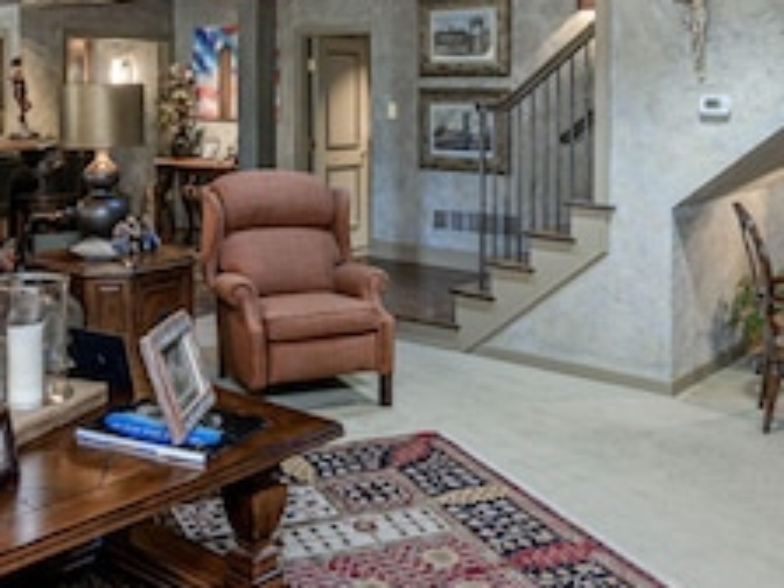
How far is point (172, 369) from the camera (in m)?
2.67
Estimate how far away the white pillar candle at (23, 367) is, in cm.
270.1
